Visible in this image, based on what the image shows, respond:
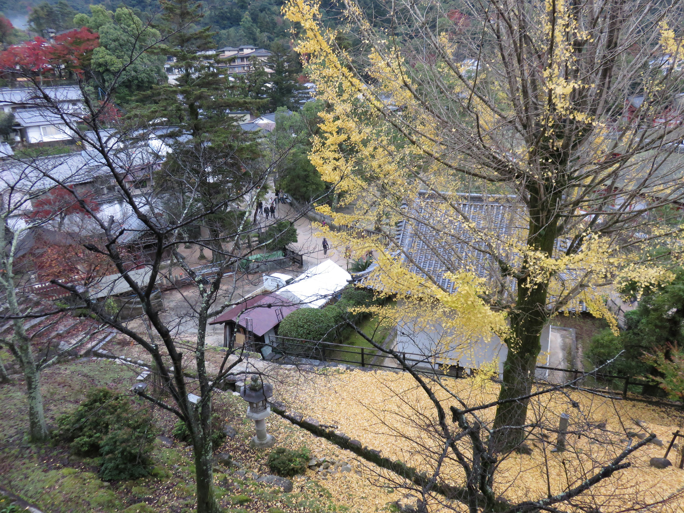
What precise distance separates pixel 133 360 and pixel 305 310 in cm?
493

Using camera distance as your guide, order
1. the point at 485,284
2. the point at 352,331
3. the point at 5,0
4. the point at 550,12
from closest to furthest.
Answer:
1. the point at 550,12
2. the point at 485,284
3. the point at 352,331
4. the point at 5,0

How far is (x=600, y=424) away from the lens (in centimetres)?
472

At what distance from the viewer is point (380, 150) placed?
796cm

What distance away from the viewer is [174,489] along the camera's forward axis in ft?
20.0

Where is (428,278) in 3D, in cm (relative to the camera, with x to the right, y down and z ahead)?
(167, 43, 750)

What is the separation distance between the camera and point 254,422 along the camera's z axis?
854cm

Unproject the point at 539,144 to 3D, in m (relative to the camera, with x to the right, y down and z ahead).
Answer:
(2.58, -1.46, 5.08)

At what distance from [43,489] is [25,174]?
4813mm

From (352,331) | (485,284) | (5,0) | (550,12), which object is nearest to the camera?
(550,12)

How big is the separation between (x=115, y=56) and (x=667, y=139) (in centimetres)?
2756

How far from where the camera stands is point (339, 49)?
6945mm

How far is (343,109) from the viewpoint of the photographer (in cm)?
750

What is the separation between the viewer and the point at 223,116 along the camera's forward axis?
16531mm

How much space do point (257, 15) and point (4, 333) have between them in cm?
4953

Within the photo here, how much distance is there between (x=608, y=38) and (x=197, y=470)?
7625 millimetres

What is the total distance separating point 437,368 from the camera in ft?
31.7

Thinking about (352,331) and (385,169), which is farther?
(352,331)

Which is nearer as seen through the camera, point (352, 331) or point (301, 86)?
point (352, 331)

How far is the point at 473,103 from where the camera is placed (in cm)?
626

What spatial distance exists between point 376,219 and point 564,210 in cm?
397

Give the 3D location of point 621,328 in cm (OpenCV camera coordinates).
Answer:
(807, 208, 1117)
